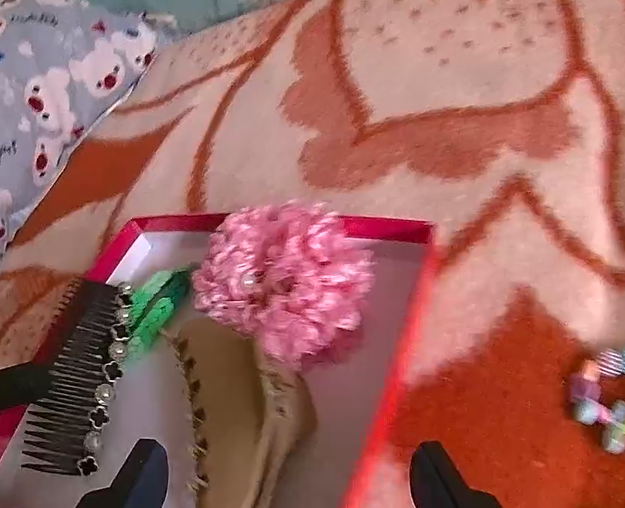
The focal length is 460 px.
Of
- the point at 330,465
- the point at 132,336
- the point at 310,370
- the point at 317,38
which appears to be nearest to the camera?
the point at 330,465

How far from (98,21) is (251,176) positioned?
0.340 m

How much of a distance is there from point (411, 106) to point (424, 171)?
0.221 feet

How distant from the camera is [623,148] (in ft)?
0.818

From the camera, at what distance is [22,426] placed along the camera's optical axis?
0.224m

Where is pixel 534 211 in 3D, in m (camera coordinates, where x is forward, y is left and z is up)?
(0.242, -0.127, 0.028)

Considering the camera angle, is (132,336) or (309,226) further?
(132,336)

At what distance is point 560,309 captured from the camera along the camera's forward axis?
0.204 metres

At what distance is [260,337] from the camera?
0.590ft

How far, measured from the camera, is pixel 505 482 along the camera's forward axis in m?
0.156

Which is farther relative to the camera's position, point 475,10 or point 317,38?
point 317,38

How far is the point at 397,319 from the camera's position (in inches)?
8.42

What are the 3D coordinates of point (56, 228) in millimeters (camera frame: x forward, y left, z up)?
(393, 244, 31)

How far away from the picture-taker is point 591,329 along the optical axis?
0.194 metres

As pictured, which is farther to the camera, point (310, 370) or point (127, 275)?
point (127, 275)

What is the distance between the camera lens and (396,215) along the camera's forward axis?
0.268m

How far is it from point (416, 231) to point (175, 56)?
404 mm

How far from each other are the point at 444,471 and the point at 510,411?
107 millimetres

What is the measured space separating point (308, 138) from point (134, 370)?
0.203 m

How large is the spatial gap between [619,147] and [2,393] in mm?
376

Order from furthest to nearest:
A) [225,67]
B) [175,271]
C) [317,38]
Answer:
[225,67] > [317,38] > [175,271]

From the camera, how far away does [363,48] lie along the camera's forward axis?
0.371m

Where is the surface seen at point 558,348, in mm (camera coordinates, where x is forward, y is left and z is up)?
(191, -116, -40)
